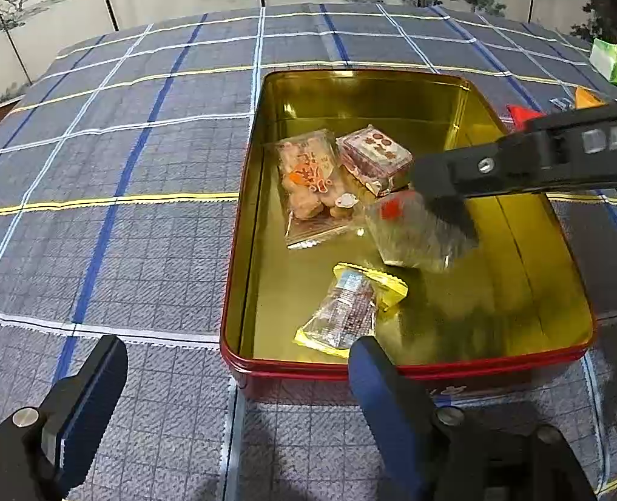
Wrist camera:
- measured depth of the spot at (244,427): 162 millimeters
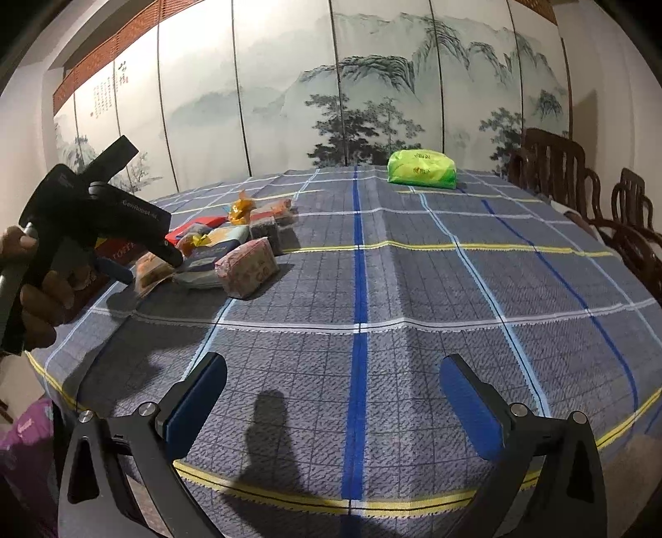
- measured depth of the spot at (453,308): 167 millimeters
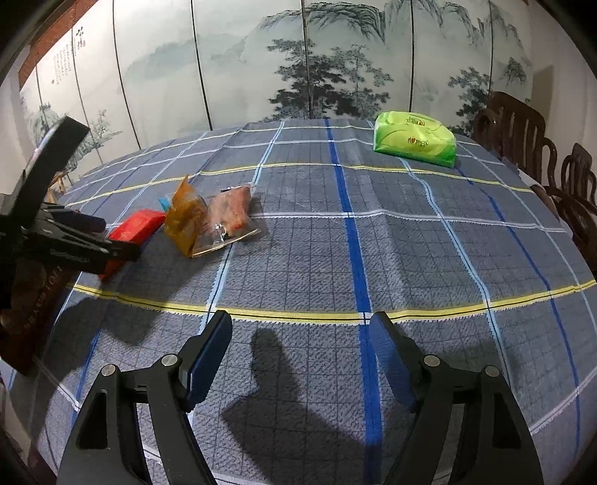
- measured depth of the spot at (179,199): 181 millimeters
